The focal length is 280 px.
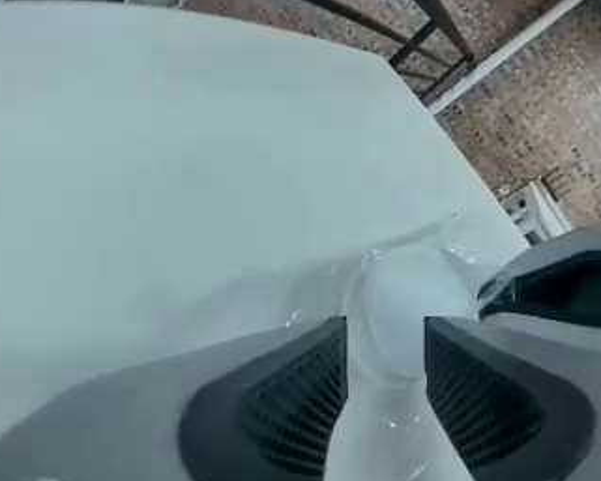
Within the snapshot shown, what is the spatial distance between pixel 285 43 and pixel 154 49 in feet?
0.562

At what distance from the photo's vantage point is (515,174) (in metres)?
2.271

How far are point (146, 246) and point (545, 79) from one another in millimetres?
3126

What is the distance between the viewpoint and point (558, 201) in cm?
208.7

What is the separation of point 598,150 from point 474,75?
148.8 cm

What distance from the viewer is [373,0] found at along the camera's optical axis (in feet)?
7.679

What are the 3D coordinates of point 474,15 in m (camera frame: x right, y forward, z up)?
(1.553, 1.815, 2.155)

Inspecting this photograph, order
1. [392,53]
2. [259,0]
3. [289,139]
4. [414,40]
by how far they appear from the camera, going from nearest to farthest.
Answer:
[289,139] → [414,40] → [392,53] → [259,0]

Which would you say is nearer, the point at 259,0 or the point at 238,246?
the point at 238,246

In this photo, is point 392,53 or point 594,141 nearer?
point 594,141

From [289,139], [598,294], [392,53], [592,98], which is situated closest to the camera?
[598,294]

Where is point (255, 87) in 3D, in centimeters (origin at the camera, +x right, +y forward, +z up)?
(-4.7, 23.9, 13.5)

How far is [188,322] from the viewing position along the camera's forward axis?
145 millimetres

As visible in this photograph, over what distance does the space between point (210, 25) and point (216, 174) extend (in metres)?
0.170

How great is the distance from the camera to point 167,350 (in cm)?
13.5

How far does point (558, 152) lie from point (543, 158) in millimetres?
166

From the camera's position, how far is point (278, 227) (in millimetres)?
198

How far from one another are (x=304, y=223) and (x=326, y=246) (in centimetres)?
2.4

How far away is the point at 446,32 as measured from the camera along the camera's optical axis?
43.02 inches

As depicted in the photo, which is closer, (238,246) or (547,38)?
(238,246)

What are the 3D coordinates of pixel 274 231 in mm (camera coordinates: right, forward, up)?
(-17, 195, 6)

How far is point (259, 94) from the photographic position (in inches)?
9.36

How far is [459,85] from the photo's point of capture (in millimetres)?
2143
